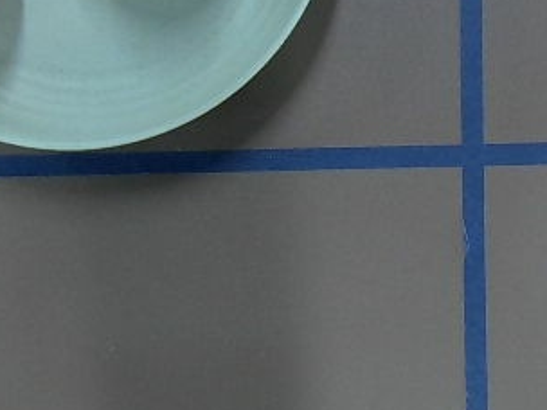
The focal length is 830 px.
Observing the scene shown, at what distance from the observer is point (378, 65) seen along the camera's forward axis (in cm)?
38.3

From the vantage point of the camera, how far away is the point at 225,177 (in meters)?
0.391

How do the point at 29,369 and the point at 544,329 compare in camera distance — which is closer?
the point at 544,329

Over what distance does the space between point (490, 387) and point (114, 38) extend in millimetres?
234

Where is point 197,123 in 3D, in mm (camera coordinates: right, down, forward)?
(-34, -37, 393)

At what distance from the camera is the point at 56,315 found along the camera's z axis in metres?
0.398

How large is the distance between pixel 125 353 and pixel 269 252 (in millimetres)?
82

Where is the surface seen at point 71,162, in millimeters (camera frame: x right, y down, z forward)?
(-92, -19, 400)

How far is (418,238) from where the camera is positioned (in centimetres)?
37.7

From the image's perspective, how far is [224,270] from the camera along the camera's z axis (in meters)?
0.389

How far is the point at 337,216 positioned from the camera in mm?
383

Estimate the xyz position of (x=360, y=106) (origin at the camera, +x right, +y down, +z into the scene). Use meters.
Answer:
(0.040, -0.045, 0.383)

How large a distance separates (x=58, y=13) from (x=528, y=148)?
0.222m

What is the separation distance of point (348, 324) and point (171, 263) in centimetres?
8.6

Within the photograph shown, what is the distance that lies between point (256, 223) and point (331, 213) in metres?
0.035

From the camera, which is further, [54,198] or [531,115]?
[54,198]

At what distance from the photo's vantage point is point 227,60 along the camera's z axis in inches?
14.69

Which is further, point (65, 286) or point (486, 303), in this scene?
point (65, 286)

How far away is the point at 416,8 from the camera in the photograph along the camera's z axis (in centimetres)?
38.2

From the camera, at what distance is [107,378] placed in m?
0.394

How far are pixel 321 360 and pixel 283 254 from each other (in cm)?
5.2
